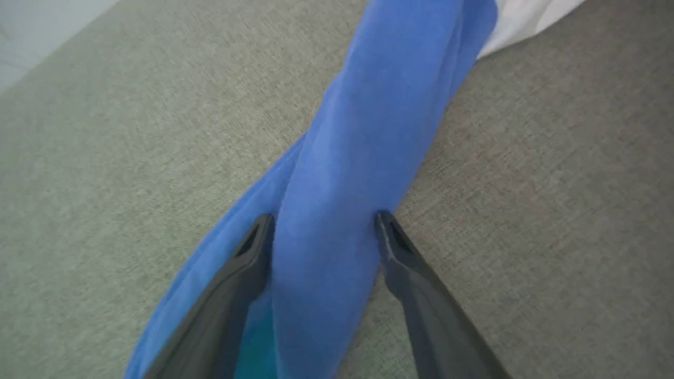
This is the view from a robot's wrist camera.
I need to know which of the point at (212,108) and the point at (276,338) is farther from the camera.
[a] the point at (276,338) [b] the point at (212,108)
[b] the point at (212,108)
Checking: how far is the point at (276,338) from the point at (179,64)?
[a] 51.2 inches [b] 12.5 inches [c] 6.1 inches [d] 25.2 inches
[c] 6.1 inches
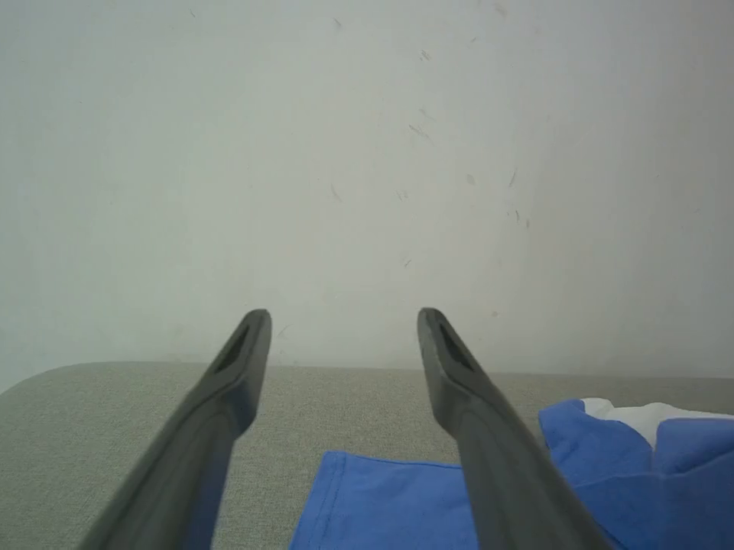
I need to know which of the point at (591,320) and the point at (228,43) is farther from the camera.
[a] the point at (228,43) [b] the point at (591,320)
[b] the point at (591,320)
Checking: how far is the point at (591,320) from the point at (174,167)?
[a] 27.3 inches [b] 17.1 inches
[a] 27.3 inches
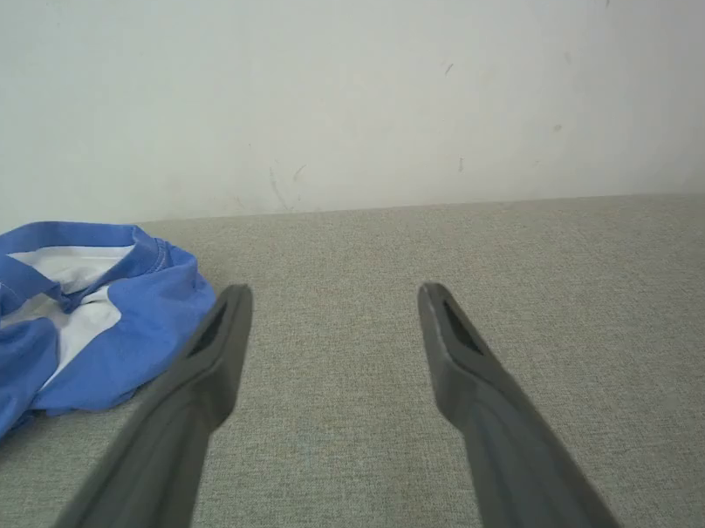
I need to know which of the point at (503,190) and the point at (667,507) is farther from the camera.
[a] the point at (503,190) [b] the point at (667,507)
[a] the point at (503,190)
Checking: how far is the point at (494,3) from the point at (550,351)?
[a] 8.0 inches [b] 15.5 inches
[b] 15.5 inches
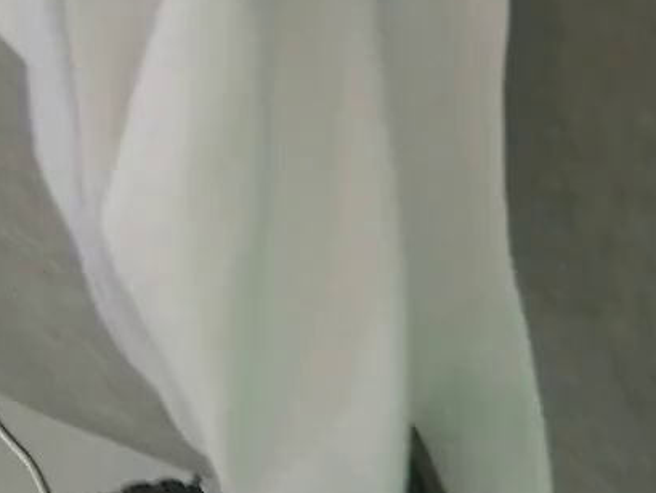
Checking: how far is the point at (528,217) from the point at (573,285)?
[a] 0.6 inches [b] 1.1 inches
[a] 0.6 inches
